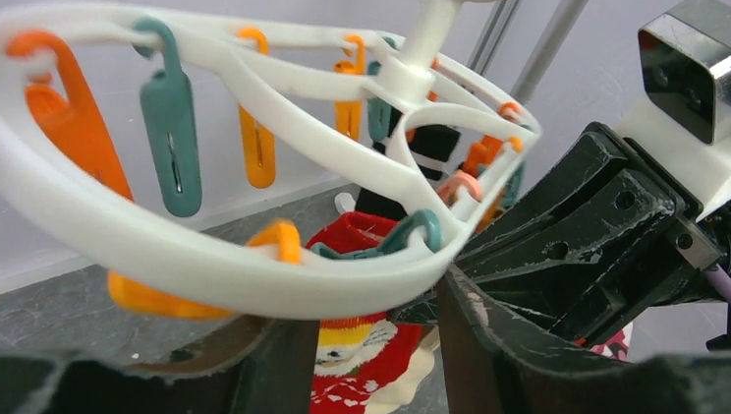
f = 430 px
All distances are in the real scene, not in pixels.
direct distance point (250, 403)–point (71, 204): 4.9 centimetres
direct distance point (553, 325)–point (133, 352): 50.7 centimetres
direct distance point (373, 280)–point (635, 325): 77.2 centimetres
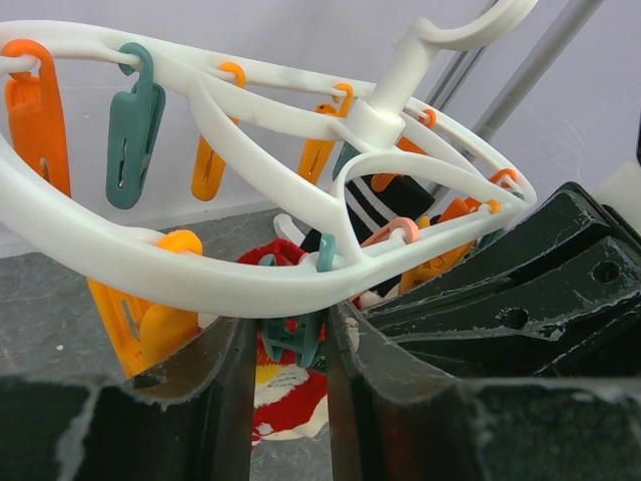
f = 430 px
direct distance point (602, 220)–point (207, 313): 14.5 centimetres
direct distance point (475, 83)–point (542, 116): 13.0 centimetres
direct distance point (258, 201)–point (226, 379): 71.6 centimetres
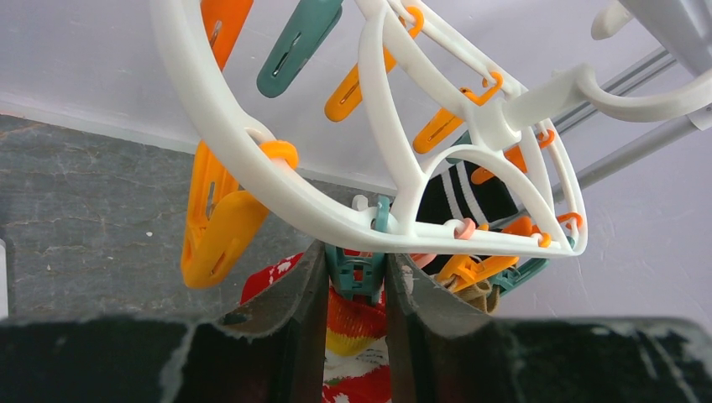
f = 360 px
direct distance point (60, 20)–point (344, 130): 40.9 centimetres
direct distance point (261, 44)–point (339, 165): 31.3 centimetres
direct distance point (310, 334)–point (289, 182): 3.9 centimetres
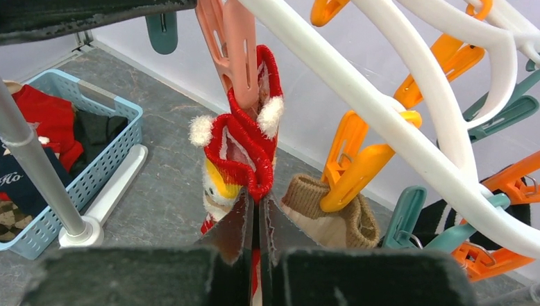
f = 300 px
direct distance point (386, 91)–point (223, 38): 42.7 centimetres
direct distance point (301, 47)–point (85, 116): 55.7 centimetres
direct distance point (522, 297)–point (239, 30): 36.7 centimetres
